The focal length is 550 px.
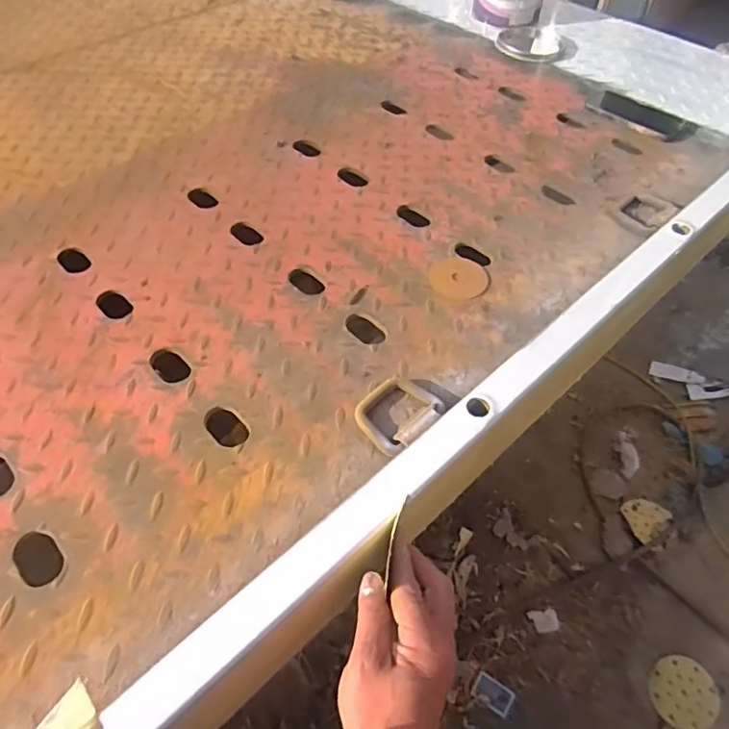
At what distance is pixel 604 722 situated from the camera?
1200 mm

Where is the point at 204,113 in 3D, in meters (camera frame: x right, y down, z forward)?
(-0.279, -0.437, 0.962)

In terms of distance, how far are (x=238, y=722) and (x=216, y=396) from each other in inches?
41.51

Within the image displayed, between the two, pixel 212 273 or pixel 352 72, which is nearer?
pixel 212 273

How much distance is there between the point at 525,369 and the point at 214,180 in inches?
22.01

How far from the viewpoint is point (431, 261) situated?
0.734 meters

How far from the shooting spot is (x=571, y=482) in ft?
5.174

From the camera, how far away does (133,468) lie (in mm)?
543

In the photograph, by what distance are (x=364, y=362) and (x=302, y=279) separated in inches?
6.29

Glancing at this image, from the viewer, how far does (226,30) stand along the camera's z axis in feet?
3.839

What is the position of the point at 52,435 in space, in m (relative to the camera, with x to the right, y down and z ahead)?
(-0.318, 0.072, 0.561)

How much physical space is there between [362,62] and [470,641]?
133.5 centimetres

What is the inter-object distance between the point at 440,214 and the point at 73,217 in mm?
523

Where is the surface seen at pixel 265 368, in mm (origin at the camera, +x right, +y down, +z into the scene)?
(-111, 5, 619)

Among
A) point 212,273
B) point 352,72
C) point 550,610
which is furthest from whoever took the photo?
point 550,610

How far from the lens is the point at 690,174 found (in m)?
0.859

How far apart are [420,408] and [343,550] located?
0.627 ft

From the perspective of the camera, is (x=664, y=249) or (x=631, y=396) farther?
(x=631, y=396)

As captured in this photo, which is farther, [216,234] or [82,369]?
[216,234]

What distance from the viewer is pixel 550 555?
4.687 feet

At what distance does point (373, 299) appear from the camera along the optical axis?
0.685 metres

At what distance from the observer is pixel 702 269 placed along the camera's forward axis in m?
2.204

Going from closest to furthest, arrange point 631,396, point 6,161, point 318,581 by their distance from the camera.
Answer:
point 318,581
point 6,161
point 631,396
